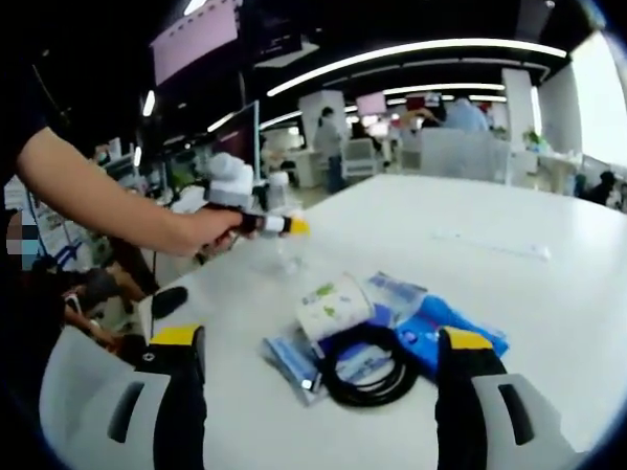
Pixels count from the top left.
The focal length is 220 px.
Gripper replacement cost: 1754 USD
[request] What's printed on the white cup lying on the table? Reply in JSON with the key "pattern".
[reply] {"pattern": "green leaf-like print"}
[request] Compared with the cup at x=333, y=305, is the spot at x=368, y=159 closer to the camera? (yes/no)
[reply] No.
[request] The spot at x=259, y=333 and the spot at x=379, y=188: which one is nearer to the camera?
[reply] The spot at x=259, y=333.
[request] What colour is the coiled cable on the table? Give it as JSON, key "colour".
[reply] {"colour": "black"}
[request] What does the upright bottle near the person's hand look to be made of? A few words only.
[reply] clear plastic
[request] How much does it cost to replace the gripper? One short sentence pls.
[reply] Replacing the gripper costs 1754 USD.
